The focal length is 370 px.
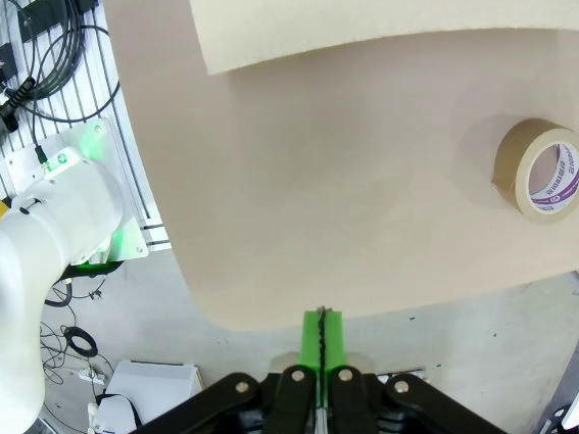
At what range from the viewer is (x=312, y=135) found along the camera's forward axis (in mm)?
354

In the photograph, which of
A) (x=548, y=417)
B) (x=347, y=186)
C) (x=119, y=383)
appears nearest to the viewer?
(x=347, y=186)

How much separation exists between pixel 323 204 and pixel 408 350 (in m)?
1.558

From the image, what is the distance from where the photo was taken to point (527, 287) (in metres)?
1.492

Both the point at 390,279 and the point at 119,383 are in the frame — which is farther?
the point at 119,383

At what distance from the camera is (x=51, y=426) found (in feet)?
7.590

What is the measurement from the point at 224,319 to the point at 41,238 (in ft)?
0.832

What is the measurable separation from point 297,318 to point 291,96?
0.269m

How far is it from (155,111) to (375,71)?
22.1cm

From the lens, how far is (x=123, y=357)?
1.800 meters

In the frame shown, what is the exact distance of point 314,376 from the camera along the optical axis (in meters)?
0.104

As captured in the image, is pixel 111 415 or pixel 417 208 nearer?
pixel 417 208

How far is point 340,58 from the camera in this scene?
321mm

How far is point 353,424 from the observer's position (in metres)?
0.079

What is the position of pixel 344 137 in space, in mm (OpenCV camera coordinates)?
(54, -79, 354)

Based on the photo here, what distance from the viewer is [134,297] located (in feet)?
5.321

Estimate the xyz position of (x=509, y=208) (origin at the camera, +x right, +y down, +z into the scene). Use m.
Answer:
(0.260, -0.012, 0.378)

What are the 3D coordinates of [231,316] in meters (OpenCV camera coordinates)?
(-0.075, 0.127, 0.453)

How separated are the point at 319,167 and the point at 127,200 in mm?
336

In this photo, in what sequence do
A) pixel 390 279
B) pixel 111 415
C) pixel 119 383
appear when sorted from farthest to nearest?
1. pixel 119 383
2. pixel 111 415
3. pixel 390 279

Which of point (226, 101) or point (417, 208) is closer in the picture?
point (226, 101)

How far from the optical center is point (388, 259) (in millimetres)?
411

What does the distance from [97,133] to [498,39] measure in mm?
545
